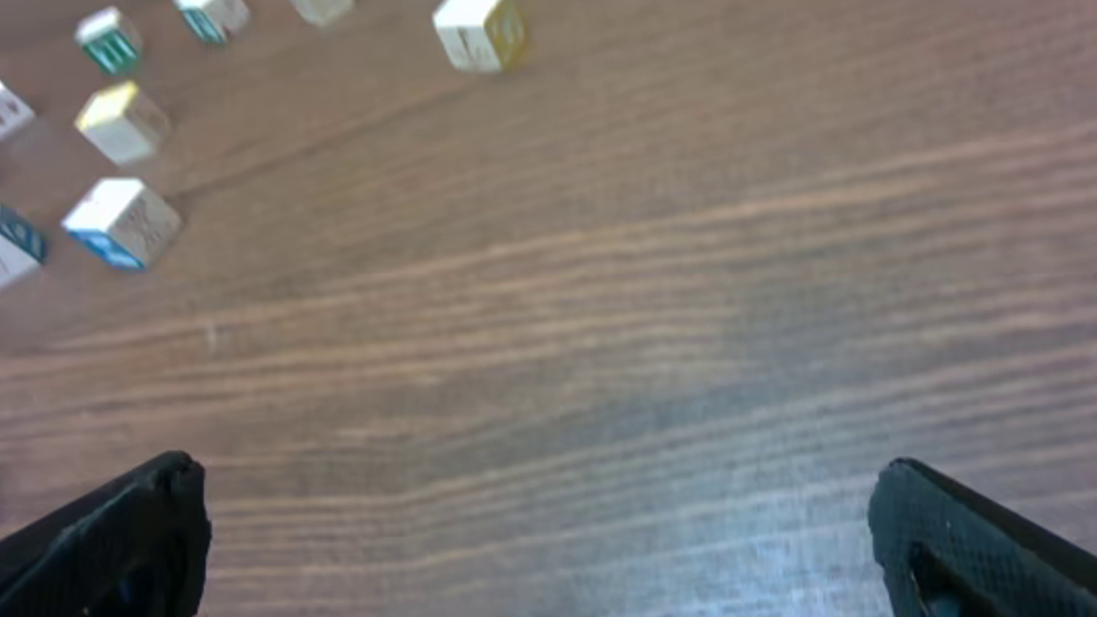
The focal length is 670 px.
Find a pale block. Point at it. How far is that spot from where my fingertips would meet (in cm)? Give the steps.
Where the fingertips would meet: pixel (552, 491), depth ≈ 9.5 cm
Pale block: pixel (122, 221), depth ≈ 30.6 cm
Forward = object depth - fingertip depth = 30.6 - 9.5 = 21.1 cm
Right of the fingertips ≈ -19.9 cm
Down from the fingertips ≈ -4.6 cm
Straight-line distance = √(forward² + right² + down²) = √(21.1² + (-19.9)² + (-4.6)²) = 29.4 cm
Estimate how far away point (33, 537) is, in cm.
6.8
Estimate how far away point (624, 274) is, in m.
0.228
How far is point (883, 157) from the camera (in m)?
0.225
